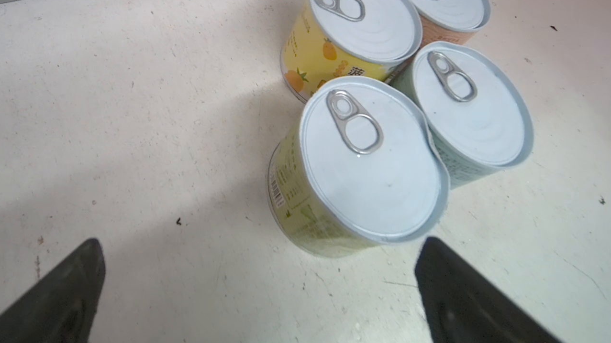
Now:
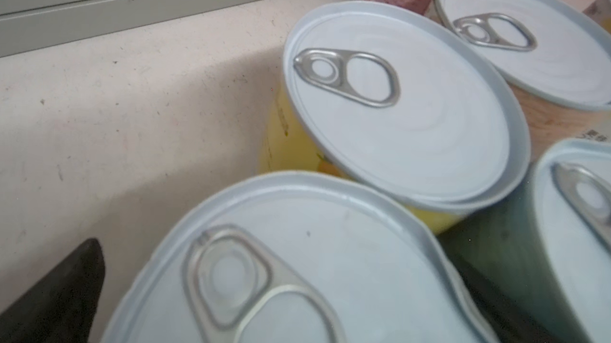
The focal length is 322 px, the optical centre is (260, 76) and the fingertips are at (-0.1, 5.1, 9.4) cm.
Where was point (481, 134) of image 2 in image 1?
[401, 34]
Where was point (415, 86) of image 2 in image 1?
[373, 13]
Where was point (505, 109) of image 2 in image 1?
[414, 24]
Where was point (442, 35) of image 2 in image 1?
out of view
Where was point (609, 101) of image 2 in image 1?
[473, 27]
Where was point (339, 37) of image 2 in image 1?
out of view
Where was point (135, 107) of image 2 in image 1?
[207, 20]
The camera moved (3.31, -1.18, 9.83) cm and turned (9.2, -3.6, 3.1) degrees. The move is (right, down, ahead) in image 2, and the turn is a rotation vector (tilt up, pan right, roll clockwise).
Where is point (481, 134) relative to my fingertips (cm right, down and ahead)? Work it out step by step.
Match in image 1: (401, 34)
Lens distortion: small
Corrected for the turn = (401, 34) rotated by (-9.2, 3.6, -3.1) degrees = (423, 77)
Disparity in x = 423 - 481 = -58 px
Pixels from centre = 423 - 260 = 163 px
Depth = (focal length · move right - pixels from centre · move ahead) / disparity = (322 · 3.31 - 163 · 9.83) / (-58) = (1065.82 - 1602.29) / (-58) = -536.47 / (-58) = 9.2 cm
Right of the camera = (x - centre x) · depth / focal length = (481 - 260) · 9.2 / 322 = 6.3 cm
Down from the camera = (y - centre y) · depth / focal length = (134 - 76) · 9.2 / 322 = 1.7 cm
Offset = (right, down, depth) - fingertips = (6.3, 1.7, 9.2) - (-0.1, 5.1, 9.4) = (6.4, -3.4, -0.2) cm
Between the fingers? no
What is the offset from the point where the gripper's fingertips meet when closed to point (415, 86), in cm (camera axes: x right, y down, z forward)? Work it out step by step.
Match in image 1: (373, 13)
Lens distortion: small, but non-square pixels can throw off triangulation
Depth by eye ≈ 10.2 cm
Right of the camera = (x - centre x) · depth / focal length = (415 - 260) · 10.2 / 322 = 4.9 cm
Down from the camera = (y - centre y) · depth / focal length = (86 - 76) · 10.2 / 322 = 0.3 cm
Offset = (right, down, depth) - fingertips = (4.9, 0.3, 10.2) - (-0.1, 5.1, 9.4) = (5.0, -4.8, 0.8) cm
Between the fingers? no
